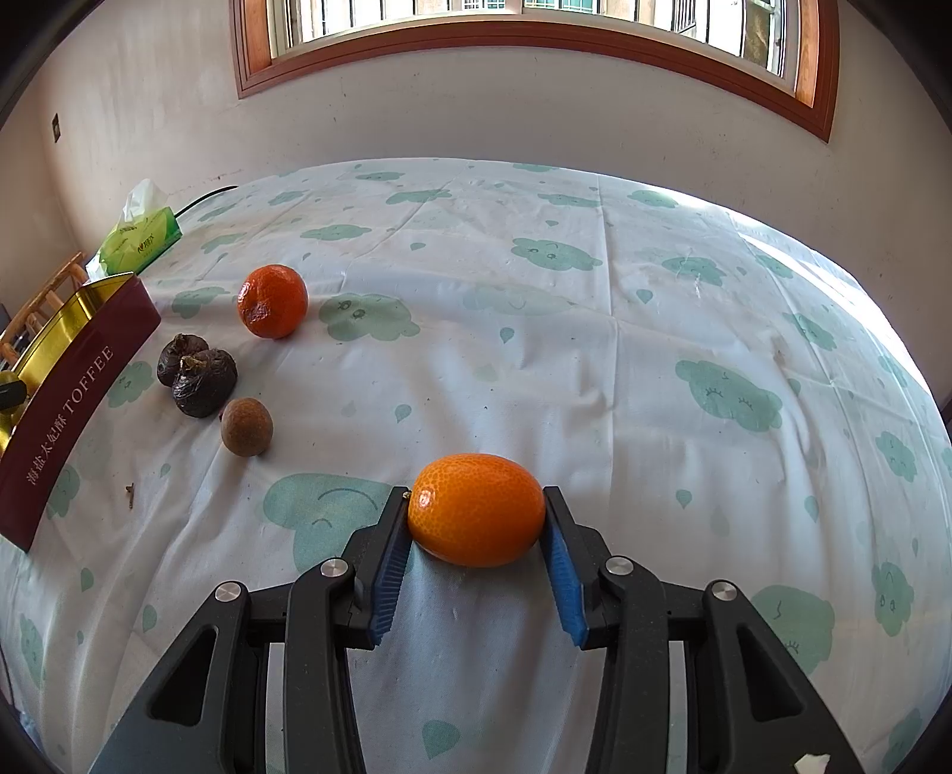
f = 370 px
[request] If the photo is flipped horizontally, on which side of the small round brown fruit at (246, 420) would the small orange at (477, 509) appear: left or right?
[reply] Left.
[request] Consider two statements: the small round brown fruit at (246, 420) is to the right of the small orange at (477, 509), and the small round brown fruit at (246, 420) is to the left of the small orange at (477, 509). Which statement fails, the second claim or the first claim?
[reply] The first claim.
